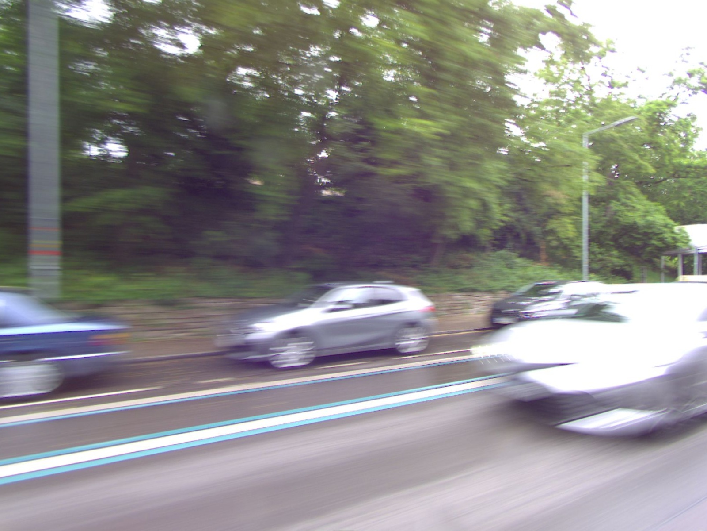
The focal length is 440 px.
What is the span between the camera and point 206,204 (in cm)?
1847

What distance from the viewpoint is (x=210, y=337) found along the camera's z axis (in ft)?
33.0

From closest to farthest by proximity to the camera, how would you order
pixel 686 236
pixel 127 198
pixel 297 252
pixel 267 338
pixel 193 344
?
pixel 267 338
pixel 193 344
pixel 127 198
pixel 297 252
pixel 686 236

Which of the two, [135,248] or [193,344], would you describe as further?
[135,248]

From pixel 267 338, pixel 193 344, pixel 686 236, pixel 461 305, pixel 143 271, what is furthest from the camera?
pixel 686 236

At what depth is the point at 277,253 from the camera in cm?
1502

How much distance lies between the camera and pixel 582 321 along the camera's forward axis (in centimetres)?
546

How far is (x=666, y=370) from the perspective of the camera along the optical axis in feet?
13.8

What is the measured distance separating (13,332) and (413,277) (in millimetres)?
12897

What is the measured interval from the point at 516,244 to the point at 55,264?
2314 centimetres

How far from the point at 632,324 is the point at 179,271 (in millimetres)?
10733

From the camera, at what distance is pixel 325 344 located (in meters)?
7.83

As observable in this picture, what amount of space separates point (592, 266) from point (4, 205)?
27.0m

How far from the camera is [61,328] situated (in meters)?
5.81

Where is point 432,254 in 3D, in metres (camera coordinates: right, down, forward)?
(3.34, -0.46, 18.49)

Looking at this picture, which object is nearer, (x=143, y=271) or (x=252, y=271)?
(x=143, y=271)

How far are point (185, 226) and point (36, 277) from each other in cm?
460

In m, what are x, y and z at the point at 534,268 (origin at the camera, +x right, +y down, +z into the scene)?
(8.77, 0.14, 21.20)

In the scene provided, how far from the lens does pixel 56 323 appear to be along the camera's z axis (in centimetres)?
577

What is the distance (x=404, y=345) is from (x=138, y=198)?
22.2 ft

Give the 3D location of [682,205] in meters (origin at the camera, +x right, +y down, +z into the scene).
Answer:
(22.26, -3.86, 29.74)

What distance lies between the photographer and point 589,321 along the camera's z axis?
5.34 m

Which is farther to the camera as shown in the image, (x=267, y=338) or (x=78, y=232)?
(x=78, y=232)
